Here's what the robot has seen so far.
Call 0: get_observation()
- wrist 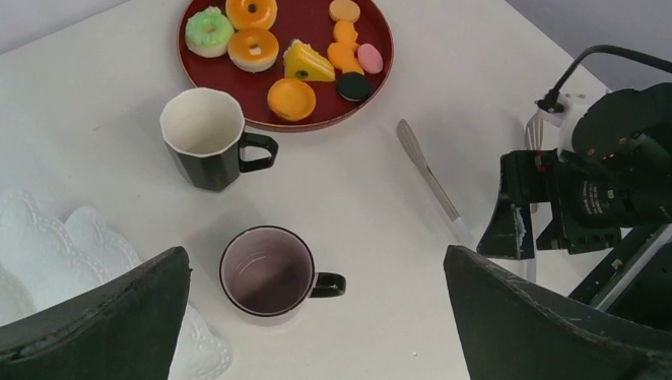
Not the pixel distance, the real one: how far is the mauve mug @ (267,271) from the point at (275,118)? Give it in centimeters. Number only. 21.1
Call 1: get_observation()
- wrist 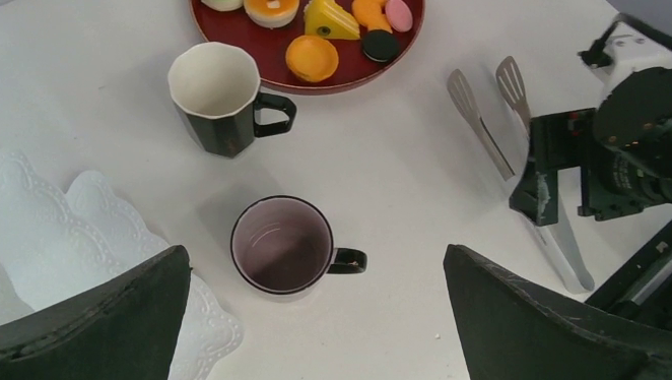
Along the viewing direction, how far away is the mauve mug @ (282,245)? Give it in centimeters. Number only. 44.7
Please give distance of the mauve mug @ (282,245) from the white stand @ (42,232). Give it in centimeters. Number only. 21.3
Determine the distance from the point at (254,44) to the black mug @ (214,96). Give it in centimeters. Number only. 14.3
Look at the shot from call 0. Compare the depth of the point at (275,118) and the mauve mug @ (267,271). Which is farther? point at (275,118)
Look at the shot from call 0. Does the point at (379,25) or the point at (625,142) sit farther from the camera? point at (379,25)
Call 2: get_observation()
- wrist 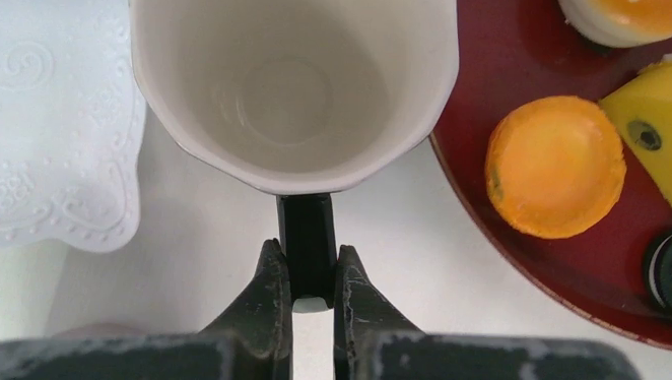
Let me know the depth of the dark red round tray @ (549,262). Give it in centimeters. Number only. 21.4
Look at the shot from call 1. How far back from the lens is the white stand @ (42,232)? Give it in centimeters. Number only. 31.1
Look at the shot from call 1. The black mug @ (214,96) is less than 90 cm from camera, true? yep
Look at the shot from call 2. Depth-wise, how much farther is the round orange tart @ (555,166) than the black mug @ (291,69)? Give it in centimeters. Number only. 4.6
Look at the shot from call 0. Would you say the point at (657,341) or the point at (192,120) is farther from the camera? point at (192,120)
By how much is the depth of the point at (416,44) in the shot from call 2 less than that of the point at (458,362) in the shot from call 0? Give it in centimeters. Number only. 36.8
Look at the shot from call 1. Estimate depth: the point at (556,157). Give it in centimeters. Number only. 39.0
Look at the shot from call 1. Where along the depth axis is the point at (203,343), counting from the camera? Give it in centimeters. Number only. 40.9
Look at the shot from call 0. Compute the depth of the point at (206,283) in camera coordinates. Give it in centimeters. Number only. 47.8
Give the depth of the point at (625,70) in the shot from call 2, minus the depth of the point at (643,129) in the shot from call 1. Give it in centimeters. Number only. -5.2
